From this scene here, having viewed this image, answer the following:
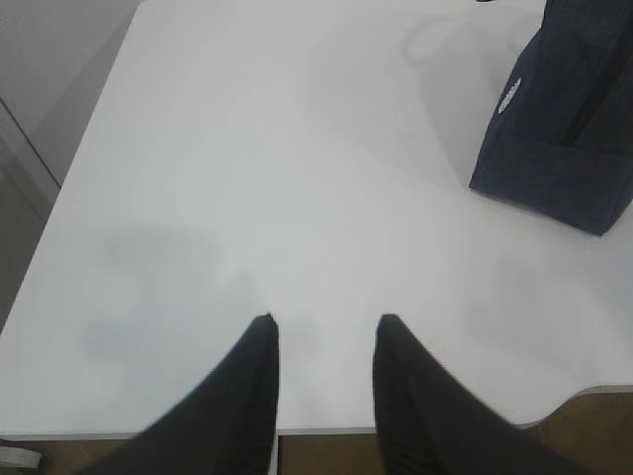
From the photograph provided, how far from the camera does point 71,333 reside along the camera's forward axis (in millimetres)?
297

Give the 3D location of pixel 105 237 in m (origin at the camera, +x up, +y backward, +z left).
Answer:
(-0.011, -0.338, 0.146)

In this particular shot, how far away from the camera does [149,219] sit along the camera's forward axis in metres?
0.347

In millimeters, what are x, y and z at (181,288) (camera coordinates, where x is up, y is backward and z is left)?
(-43, -313, 87)

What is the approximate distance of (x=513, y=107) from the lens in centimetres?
28.8

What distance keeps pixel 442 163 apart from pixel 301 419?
0.212 metres

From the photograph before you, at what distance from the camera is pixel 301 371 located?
27.9 cm

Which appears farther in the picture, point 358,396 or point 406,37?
point 406,37

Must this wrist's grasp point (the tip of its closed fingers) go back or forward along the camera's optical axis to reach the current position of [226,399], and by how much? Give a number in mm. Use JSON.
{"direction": "back", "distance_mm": 40}

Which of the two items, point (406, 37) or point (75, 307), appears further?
point (406, 37)

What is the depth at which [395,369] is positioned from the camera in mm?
91

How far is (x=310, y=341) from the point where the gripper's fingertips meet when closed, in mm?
173

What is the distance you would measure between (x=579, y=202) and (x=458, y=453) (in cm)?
28.9

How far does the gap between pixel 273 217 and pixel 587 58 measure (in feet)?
0.685

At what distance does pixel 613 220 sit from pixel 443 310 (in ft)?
0.407

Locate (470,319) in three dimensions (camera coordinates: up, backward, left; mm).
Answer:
(-59, -295, -93)

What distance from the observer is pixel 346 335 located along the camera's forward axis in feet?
0.953

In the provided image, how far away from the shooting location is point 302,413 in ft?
0.870

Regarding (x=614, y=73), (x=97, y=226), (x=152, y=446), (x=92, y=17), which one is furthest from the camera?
(x=92, y=17)

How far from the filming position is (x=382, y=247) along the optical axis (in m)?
0.327

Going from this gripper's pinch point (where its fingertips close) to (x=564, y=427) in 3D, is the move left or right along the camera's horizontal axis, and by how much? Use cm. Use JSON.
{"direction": "right", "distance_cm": 12.9}

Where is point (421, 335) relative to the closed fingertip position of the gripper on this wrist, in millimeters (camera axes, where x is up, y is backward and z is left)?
(-33, -169, -60)

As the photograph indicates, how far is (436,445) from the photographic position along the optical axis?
0.068 metres

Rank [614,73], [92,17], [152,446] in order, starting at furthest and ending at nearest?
1. [92,17]
2. [614,73]
3. [152,446]

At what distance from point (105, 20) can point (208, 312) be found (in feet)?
1.263

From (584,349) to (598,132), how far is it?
12.4 centimetres

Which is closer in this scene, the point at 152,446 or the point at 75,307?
the point at 152,446
